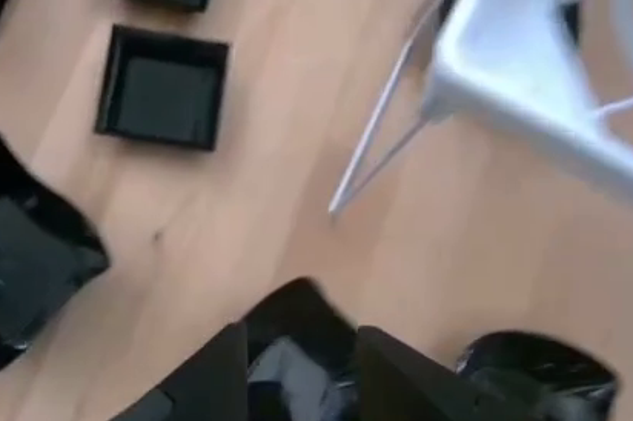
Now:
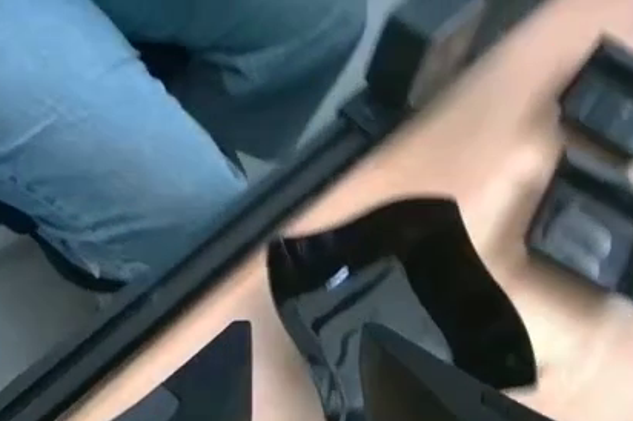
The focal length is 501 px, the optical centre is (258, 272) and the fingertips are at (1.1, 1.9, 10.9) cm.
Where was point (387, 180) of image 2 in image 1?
out of view
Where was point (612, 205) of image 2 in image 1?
[181, 62]
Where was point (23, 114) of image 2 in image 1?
out of view
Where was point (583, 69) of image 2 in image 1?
out of view
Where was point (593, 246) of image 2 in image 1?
[171, 108]
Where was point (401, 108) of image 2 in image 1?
out of view
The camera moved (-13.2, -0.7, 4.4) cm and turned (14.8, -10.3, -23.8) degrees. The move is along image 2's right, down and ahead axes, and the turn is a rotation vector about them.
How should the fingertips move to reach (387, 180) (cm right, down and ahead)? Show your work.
In image 1: out of view, so can't triangulate
Depth: about 24.9 cm
Right of the camera = (x - centre x) * depth / focal length = (387 - 258) * 24.9 / 501 = 6.4 cm
Down from the camera = (y - centre y) * depth / focal length = (180 - 272) * 24.9 / 501 = -4.6 cm
From the fingertips = (right, down, depth) - fingertips = (6.4, -4.6, 24.9) - (1.1, 1.9, 10.9) = (5.3, -6.5, 14.0) cm
Between the fingers? no
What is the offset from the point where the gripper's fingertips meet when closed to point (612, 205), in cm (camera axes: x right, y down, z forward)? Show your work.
In image 1: (181, 62)
Lens distortion: small
Without the rotation = (181, 62) rotated by (-14.8, 10.3, 23.8) degrees = (331, 205)
Parallax in x = 331 - 612 = -281 px
Pixels from centre = 331 - 258 = 73 px
Depth = (focal length * move right - pixels from centre * move ahead) / parallax = (501 * (-13.2) - 73 * 4.4) / (-281) = (-6613.2 - 321.2) / (-281) = -6934.4 / (-281) = 24.7 cm
Right of the camera: about 17.7 cm
Down from the camera: about -3.4 cm
From the fingertips = (right, down, depth) - fingertips = (17.7, -3.4, 24.7) - (1.1, 1.9, 10.9) = (16.6, -5.3, 13.8) cm
Between the fingers? no
